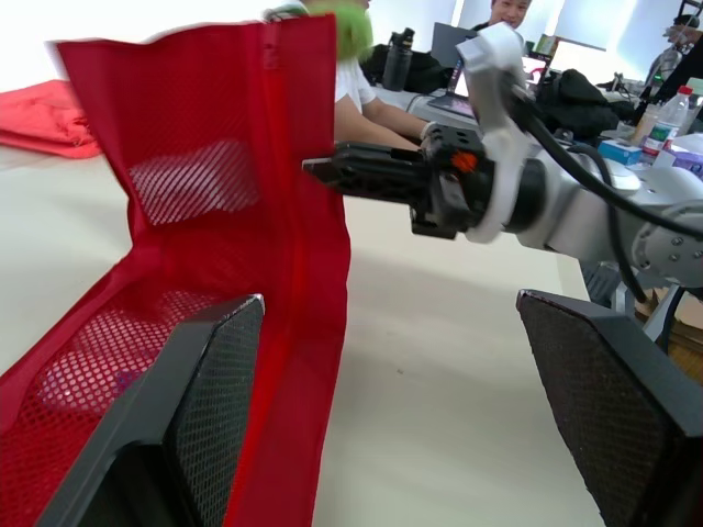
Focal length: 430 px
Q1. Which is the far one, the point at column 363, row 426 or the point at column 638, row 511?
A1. The point at column 363, row 426.

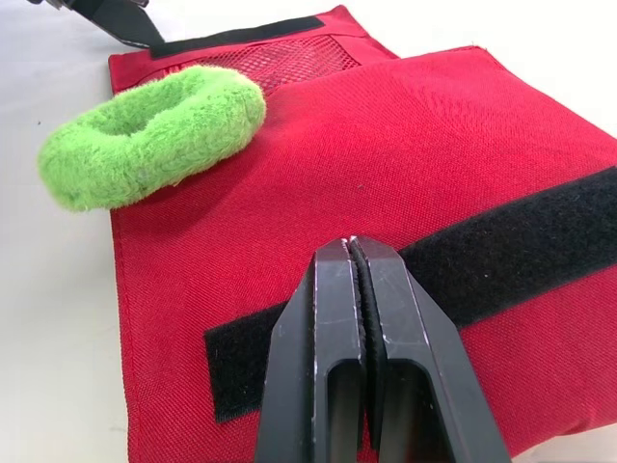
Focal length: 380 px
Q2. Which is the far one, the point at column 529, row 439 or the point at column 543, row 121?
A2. The point at column 543, row 121.

